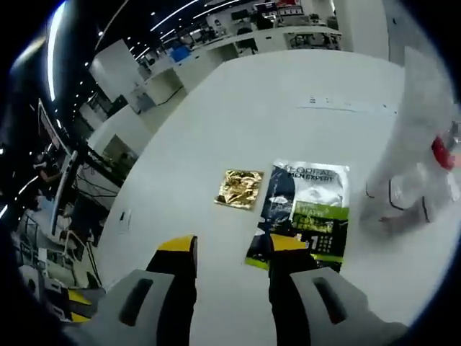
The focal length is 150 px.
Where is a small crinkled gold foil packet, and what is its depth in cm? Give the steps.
Position in the image: (241, 189)
Edge pixels: (233, 207), (244, 170)
Apparent span = sqrt((244 - 233)^2 + (207 - 170)^2) = 39 px
Real span: about 6.3 cm
Distance from the camera = focal length * real span / apparent span = 150 * 6.3 / 39 = 24.2 cm
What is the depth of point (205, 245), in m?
0.20
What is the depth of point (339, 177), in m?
0.18
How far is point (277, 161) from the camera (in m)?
0.24
